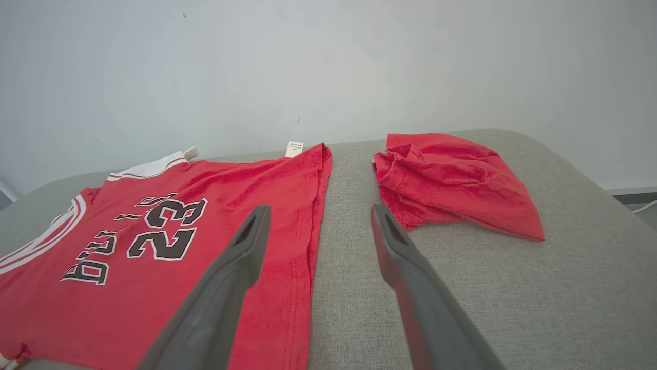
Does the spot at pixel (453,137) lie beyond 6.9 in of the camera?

Yes

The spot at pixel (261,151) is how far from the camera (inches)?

About 24.9 in

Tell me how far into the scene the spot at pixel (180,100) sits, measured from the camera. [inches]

About 22.5 in

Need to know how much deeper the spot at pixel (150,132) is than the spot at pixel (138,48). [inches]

About 4.2 in

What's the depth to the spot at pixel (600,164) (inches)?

About 23.4 in

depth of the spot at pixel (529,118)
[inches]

About 21.5 in

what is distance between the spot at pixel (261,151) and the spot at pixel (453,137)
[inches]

About 17.6 in

